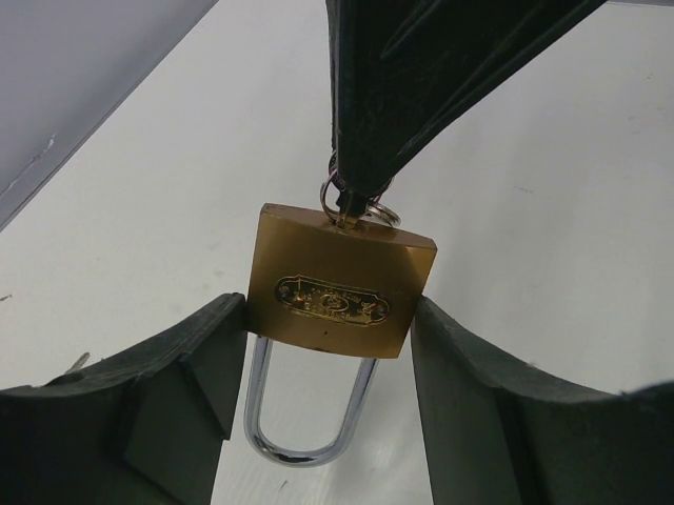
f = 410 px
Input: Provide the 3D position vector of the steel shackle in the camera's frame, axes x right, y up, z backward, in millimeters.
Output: (-25, -115, -297)
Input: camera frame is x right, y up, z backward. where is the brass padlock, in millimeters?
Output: (-1, -7, -129)
